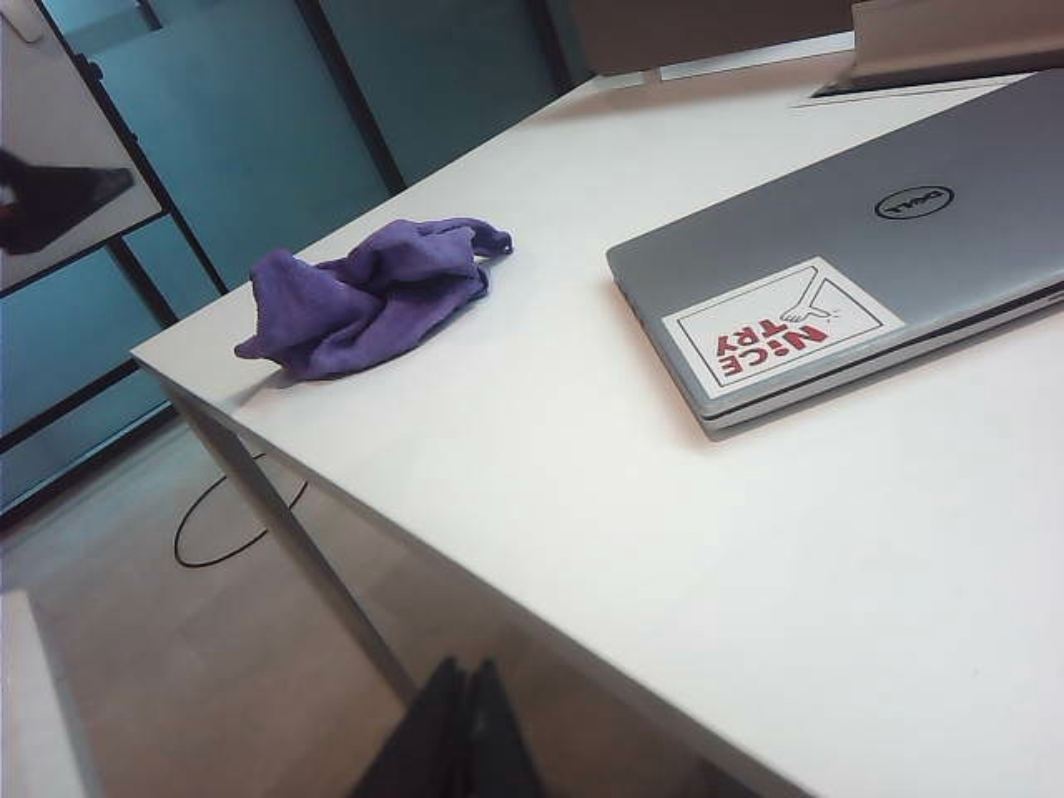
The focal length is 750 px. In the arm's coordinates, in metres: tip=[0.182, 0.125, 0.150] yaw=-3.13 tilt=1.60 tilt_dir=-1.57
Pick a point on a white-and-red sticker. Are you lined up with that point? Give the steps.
White-and-red sticker: pixel (782, 326)
Going straight down, the gripper lands: below the picture
Gap right in the picture ≈ 0.092 m
Gap up in the picture ≈ 0.281 m
Picture right, in the arm's axes = (cos(yaw), sin(yaw)) = (cos(-3.13), sin(-3.13)) = (-1.000, -0.012)
Picture up, in the arm's axes = (-sin(yaw), cos(yaw)) = (0.012, -1.000)
Move = gap right × picture right + gap up × picture up = 0.092 × (-1.000, -0.012) + 0.281 × (0.012, -1.000) = (-0.089, -0.282) m
New position = tip + move = (0.182, 0.125) + (-0.089, -0.282) = (0.093, -0.157) m
Distance to move = √((-0.089)² + (-0.282)²) = 0.296 m
Lined up (within 0.02 m)? 0.296 ≥ 0.02, so no
